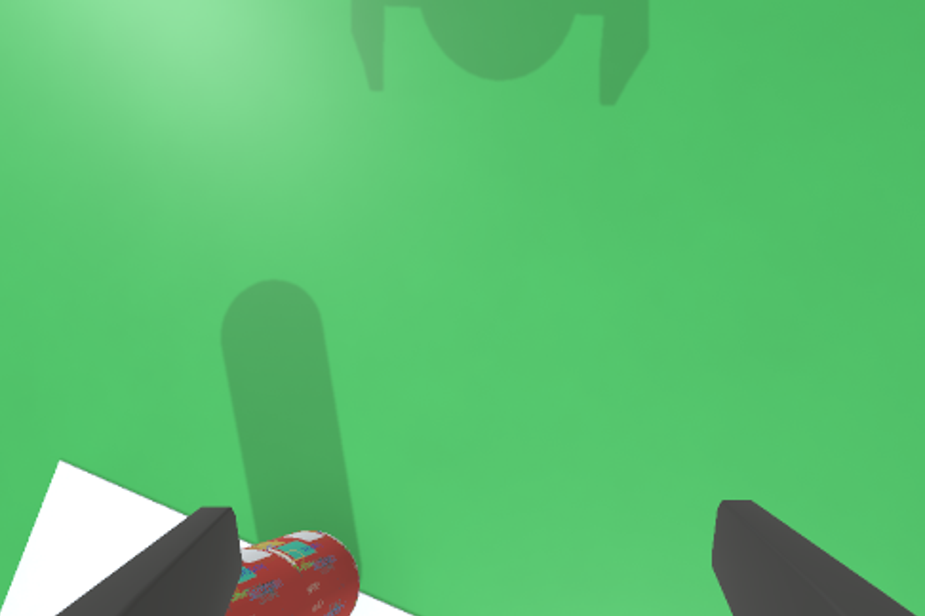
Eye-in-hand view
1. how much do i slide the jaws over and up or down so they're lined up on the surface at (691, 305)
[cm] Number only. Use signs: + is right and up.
[10.7, 0.1]
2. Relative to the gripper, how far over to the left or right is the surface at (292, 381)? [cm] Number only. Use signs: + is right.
-9.7
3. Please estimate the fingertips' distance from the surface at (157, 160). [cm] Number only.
34.4
